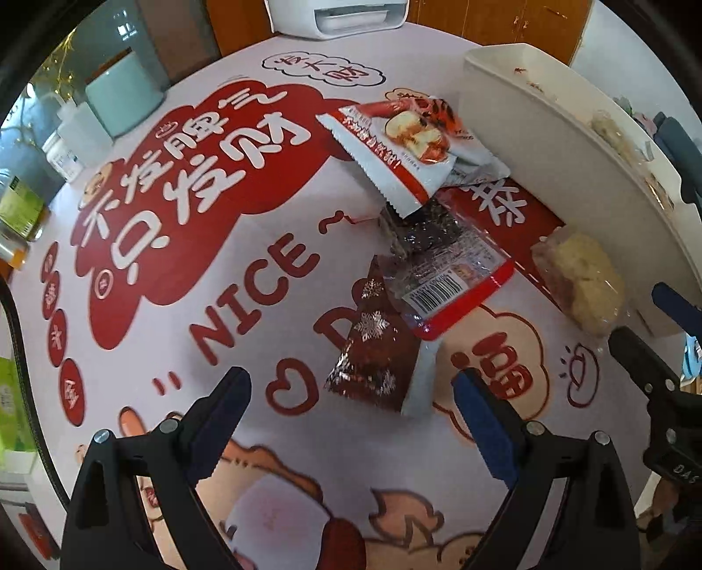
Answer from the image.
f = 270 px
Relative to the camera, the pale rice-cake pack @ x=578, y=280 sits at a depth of 12 cm.
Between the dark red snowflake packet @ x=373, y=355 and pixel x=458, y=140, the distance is 14 cm.
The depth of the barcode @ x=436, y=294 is 14 cm.
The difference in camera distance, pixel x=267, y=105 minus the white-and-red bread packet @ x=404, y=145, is 9 cm.
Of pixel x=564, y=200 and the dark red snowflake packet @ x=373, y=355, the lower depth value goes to the dark red snowflake packet @ x=373, y=355.
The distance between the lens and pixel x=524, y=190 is 18 cm.
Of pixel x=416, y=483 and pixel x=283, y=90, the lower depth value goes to pixel x=416, y=483.
